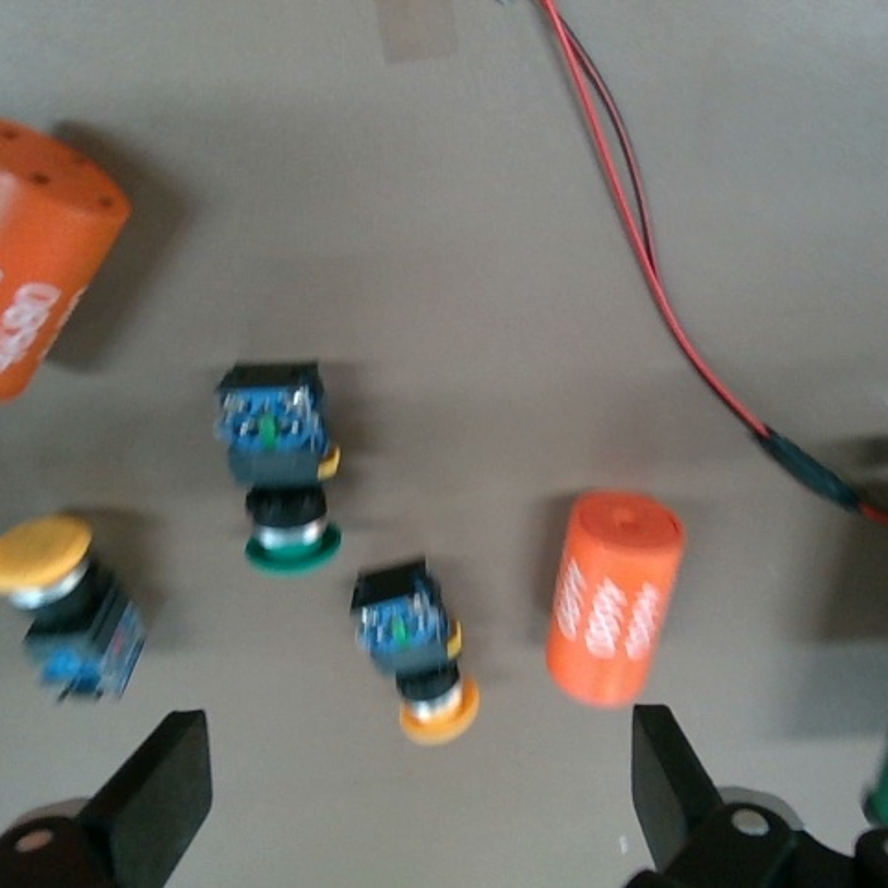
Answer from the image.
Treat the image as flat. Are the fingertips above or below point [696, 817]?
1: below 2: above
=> 2
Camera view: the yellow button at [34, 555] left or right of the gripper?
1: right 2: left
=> 2
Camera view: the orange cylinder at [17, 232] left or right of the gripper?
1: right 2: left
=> 2
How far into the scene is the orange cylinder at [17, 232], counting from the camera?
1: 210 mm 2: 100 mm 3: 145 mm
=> 1
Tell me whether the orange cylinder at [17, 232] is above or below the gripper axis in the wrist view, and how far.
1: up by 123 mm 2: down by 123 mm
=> 1
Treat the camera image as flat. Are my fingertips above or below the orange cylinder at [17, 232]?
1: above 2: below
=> 2
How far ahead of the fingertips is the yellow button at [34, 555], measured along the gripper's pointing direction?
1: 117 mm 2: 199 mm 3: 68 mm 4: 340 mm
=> 1
